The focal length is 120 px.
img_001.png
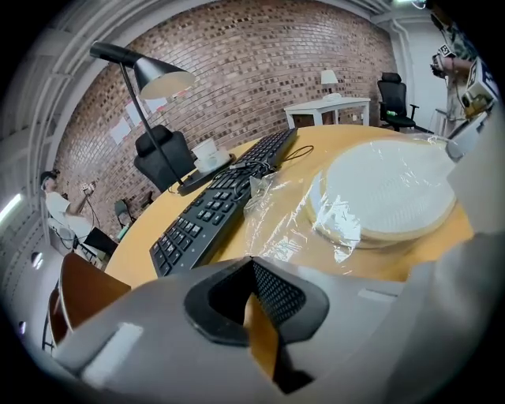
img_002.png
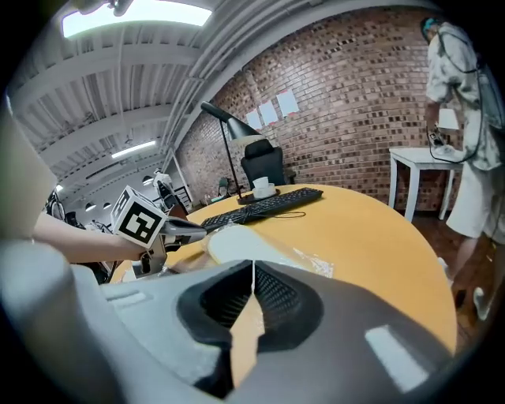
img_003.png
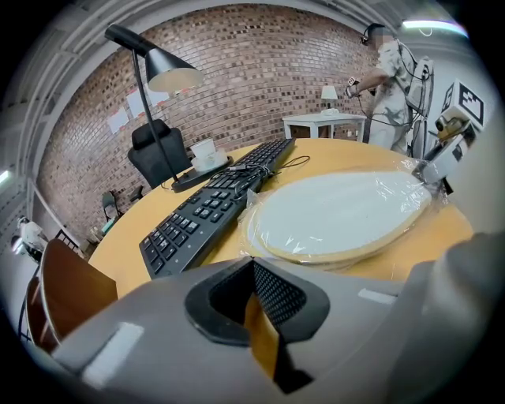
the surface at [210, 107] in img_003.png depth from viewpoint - 105.8 cm
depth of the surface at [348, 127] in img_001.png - 27.5 cm
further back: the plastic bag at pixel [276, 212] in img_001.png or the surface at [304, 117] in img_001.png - the surface at [304, 117] in img_001.png
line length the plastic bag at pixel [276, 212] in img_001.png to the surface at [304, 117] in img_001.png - 170.4 cm
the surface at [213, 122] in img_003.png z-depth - 116.4 cm
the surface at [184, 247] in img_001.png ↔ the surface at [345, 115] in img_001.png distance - 241.4 cm
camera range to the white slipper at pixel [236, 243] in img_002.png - 23.9 cm
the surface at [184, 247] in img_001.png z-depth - 12.2 cm
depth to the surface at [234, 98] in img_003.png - 106.7 cm
